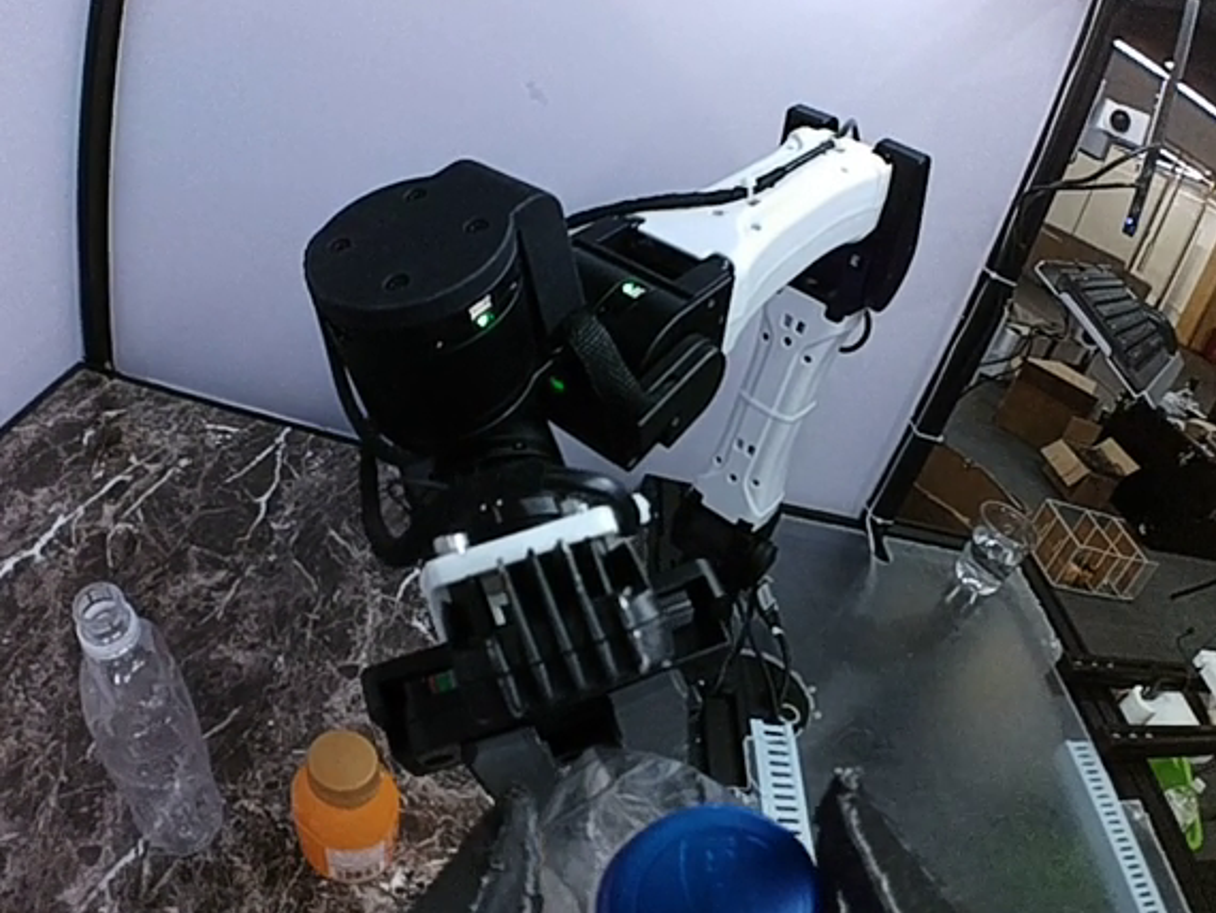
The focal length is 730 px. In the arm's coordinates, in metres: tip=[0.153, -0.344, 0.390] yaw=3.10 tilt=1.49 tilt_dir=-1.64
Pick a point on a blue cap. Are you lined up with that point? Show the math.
Blue cap: pixel (709, 869)
Where the gripper would land if it went straight down: (682, 813)
Offset right in the image ≈ 0.001 m
Offset up in the image ≈ -0.012 m
Image right, in the arm's axes = (cos(yaw), sin(yaw)) = (cos(3.10), sin(3.10)) = (-0.999, 0.042)
Image up, in the arm's axes = (-sin(yaw), cos(yaw)) = (-0.042, -0.999)
Move = offset right · image right + offset up · image up = 0.001 · (-0.999, 0.042) + (-0.012) · (-0.042, -0.999) = (0.000, 0.012) m
Goal = tip + move = (0.153, -0.344) + (0.000, 0.012) = (0.153, -0.332) m
Distance to move = √(0.000² + 0.012²) = 0.012 m
Lined up (within 0.02 m)? 0.012 < 0.02, so yes
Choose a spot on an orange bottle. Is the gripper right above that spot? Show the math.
Orange bottle: pixel (344, 790)
Where the gripper would land if it went straight down: (682, 813)
Offset right in the image ≈ -0.096 m
Offset up in the image ≈ 0.131 m
Image right, in the arm's axes = (cos(yaw), sin(yaw)) = (cos(3.10), sin(3.10)) = (-0.999, 0.042)
Image up, in the arm's axes = (-sin(yaw), cos(yaw)) = (-0.042, -0.999)
Move = offset right · image right + offset up · image up = -0.096 · (-0.999, 0.042) + 0.131 · (-0.042, -0.999) = (0.090, -0.135) m
Goal = tip + move = (0.153, -0.344) + (0.090, -0.135) = (0.243, -0.479) m
Distance to move = √(0.090² + (-0.135)²) = 0.162 m
Lined up (within 0.02 m)? 0.162 ≥ 0.02, so no
